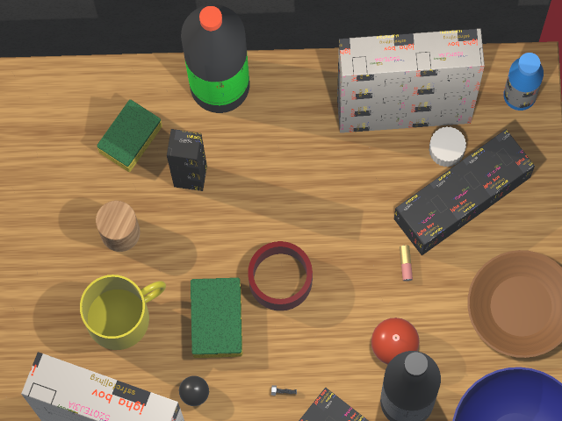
depth to the box at <187, 160> = 3.22 metres.
distance the box at <187, 160> to the bottle at <216, 58> = 0.15 metres.
viewer distance to the point at <184, 89> = 3.42 metres.
